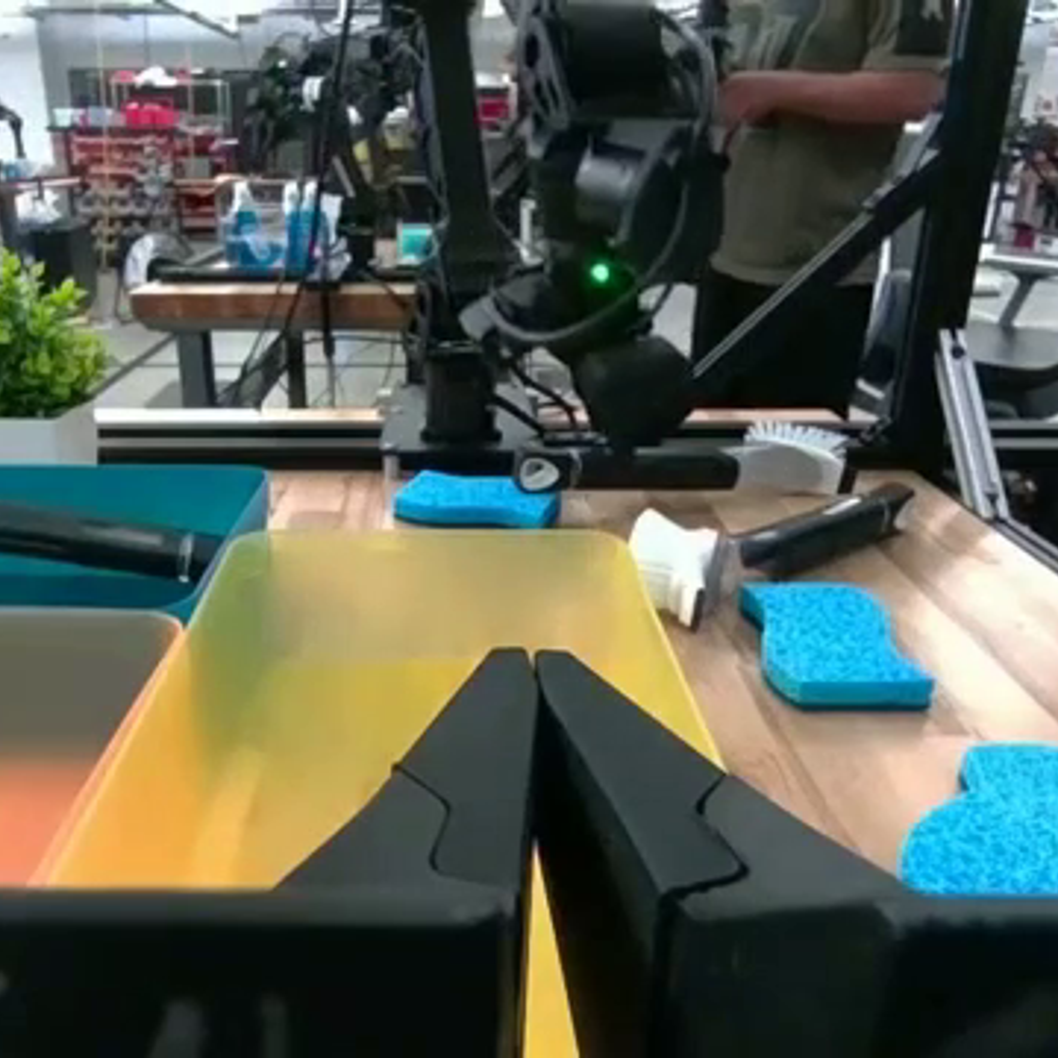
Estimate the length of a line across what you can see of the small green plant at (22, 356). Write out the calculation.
True size: about 11.1 cm
Endpoints: (22, 263), (22, 415)
Size in the image = 415 - 263 = 152 px
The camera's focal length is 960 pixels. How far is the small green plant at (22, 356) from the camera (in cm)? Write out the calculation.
Distance from the camera = focal length * true size / size in the image = 960 * 11.1 / 152 = 70.1 cm
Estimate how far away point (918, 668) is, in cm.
45.5
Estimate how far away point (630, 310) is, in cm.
54.9
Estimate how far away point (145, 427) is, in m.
0.853
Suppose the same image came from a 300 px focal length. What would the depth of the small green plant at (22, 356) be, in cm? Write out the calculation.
Distance from the camera = focal length * true size / size in the image = 300 * 11.1 / 152 = 21.9 cm
